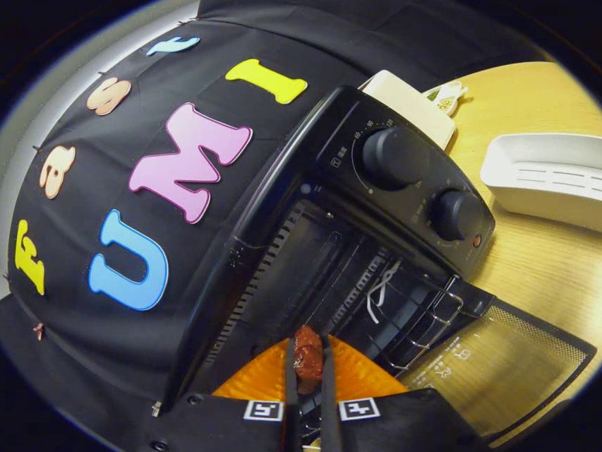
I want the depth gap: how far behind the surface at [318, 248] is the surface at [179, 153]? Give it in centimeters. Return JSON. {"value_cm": 35.5}
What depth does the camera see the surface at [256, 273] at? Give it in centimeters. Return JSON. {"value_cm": 10.4}
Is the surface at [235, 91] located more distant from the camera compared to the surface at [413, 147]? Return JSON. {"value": true}
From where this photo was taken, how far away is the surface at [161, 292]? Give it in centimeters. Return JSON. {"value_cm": 62.1}
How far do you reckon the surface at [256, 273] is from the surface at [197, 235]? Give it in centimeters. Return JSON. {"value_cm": 62.3}
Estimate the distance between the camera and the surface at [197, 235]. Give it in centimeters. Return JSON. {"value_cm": 65.4}
